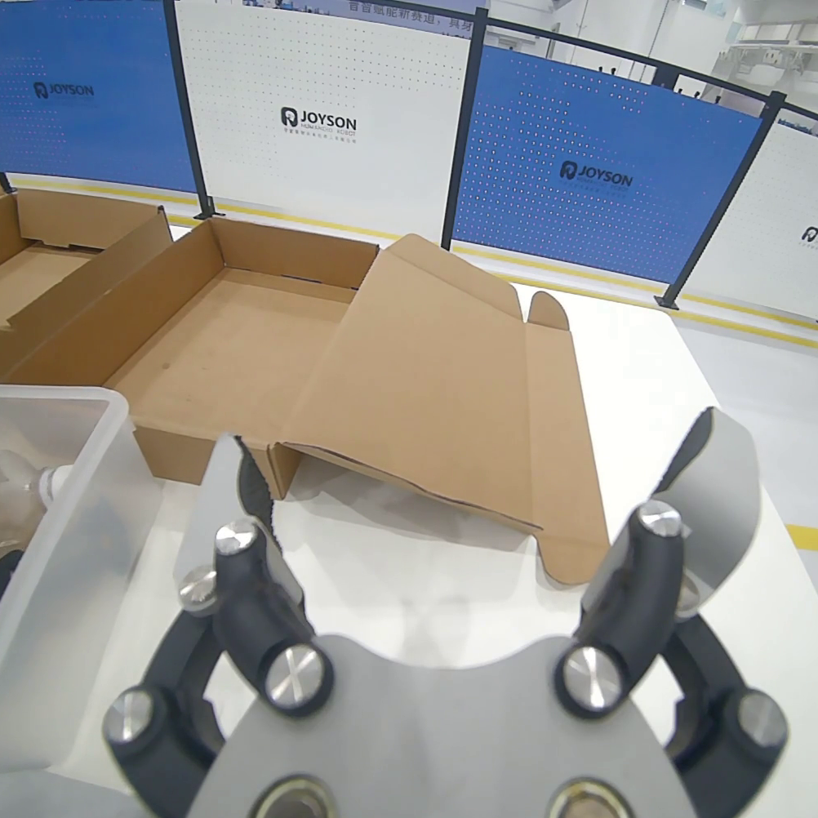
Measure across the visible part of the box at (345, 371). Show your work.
True size ≈ 47.8 cm
Opposite edges: (89, 304), (588, 435)
Size in pixels = √((588 − 89)² + (435 − 304)²) = 516 px
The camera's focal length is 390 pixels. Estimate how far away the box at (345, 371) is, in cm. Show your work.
Depth = focal length × true size / size in pixels = 390 × 47.8 / 516 = 36.1 cm
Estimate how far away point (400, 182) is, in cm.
217.6
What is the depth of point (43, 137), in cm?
210.6
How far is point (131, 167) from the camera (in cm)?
221.9
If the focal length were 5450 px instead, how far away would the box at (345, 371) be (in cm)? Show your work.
Depth = focal length × true size / size in pixels = 5450 × 47.8 / 516 = 504.9 cm
